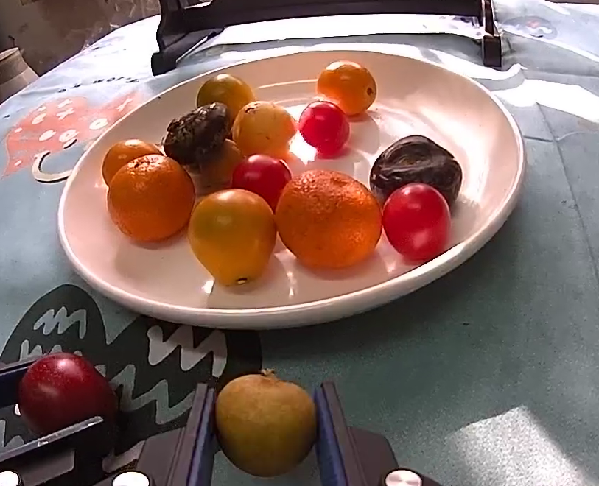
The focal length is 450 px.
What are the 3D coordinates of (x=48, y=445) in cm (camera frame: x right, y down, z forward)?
(-7.9, 6.3, 11.7)

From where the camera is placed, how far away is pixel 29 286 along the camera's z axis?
0.231 metres

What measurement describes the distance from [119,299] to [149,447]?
8.7 cm

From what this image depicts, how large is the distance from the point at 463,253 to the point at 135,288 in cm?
14.1

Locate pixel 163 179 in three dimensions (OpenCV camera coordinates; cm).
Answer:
(-6.6, -3.2, 21.2)

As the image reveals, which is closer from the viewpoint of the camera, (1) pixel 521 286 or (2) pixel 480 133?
(1) pixel 521 286

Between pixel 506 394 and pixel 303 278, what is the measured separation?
0.096 meters

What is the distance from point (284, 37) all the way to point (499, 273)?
0.382 m

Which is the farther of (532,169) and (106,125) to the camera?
(106,125)

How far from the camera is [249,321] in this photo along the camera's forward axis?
0.148 metres

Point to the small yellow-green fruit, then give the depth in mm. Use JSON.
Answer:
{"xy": [267, 425], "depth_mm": 102}

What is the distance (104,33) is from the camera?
1.042m

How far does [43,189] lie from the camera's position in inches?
12.30

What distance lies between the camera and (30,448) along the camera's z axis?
0.370ft

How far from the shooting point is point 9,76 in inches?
34.02

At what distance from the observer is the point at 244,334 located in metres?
0.181

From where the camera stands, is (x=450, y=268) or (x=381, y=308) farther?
(x=381, y=308)

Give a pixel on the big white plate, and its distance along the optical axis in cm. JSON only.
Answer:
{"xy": [488, 127], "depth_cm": 23.5}

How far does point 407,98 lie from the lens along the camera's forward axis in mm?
295
